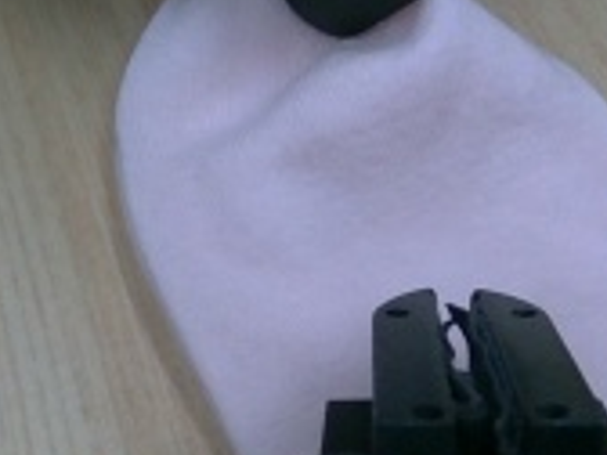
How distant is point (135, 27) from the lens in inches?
6.30

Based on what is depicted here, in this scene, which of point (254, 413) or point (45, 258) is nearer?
point (254, 413)

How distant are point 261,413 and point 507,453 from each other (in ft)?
0.131

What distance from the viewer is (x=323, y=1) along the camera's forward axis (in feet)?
0.390

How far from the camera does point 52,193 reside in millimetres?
137

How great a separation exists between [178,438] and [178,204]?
0.033 m

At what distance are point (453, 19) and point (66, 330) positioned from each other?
74 mm

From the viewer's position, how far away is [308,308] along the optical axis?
10.4 cm

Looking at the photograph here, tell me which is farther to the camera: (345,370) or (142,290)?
(142,290)

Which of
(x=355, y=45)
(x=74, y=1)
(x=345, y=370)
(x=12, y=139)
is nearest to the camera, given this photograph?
(x=345, y=370)

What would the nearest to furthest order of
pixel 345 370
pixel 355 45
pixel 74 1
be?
pixel 345 370
pixel 355 45
pixel 74 1

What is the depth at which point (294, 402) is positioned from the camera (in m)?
0.098

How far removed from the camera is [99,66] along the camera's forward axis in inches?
6.07

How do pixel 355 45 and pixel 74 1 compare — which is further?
pixel 74 1

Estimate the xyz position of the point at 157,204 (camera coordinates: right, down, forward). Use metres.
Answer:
(-0.021, -0.003, 0.118)

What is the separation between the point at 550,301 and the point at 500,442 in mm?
40

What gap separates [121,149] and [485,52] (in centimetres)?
6.0

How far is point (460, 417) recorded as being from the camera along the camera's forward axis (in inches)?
2.83

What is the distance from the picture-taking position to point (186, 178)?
0.119 meters

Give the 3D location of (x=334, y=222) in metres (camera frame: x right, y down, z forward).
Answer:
(0.005, -0.001, 0.112)

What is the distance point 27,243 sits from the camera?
0.430 feet

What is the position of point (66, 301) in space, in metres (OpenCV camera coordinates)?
(-0.036, 0.012, 0.124)

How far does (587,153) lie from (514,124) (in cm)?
1.3
